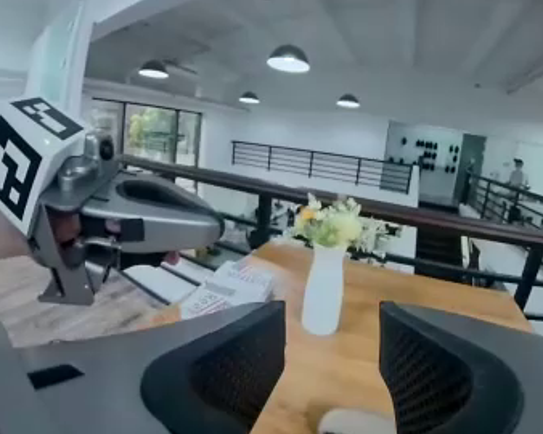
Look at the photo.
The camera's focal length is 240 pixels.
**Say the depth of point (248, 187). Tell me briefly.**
Somewhere near 1.22 m.

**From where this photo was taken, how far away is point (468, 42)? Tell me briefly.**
About 2.55 m.

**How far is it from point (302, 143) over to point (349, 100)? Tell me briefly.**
roughly 1.86 m

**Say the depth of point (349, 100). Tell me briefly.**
Depth: 4.82 m.

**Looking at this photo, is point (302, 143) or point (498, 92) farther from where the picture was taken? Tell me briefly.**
Point (302, 143), I'd say.

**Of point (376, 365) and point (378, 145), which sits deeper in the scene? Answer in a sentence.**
That's point (378, 145).

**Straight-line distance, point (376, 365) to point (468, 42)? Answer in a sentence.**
I get 4.85 m.

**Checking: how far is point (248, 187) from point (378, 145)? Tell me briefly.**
~5.20 m

